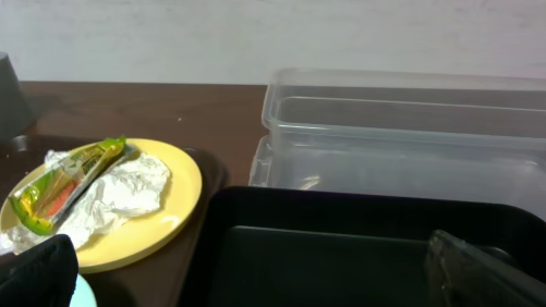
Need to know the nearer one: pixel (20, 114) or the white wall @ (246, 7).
That's pixel (20, 114).
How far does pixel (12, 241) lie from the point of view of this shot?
I'd say 27.7 centimeters.
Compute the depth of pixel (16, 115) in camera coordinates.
The camera is 45.1 centimeters from pixel (16, 115).
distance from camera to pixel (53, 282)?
I'd estimate 8.3 centimeters.
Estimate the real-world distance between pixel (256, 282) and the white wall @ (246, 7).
approx 42.3 centimeters
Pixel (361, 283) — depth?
It's about 28.6 centimeters away.
